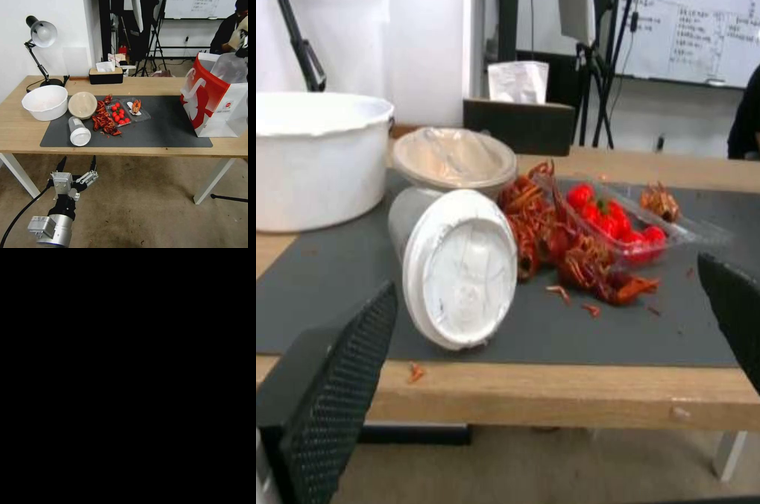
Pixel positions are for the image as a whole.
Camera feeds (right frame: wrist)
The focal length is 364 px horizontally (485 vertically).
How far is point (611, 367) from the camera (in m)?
0.269
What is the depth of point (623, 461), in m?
1.172
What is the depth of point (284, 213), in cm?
39.1
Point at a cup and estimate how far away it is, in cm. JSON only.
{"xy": [452, 271], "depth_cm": 24.5}
